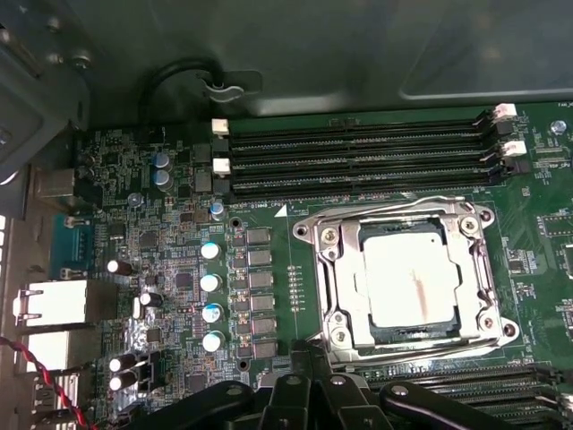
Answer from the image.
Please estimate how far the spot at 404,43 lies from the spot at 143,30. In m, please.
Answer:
0.104 m
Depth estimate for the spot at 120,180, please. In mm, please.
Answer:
180 mm
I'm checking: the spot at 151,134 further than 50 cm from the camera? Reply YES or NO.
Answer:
NO
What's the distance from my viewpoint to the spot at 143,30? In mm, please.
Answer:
129 mm
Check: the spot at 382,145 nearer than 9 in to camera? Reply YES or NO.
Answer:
YES
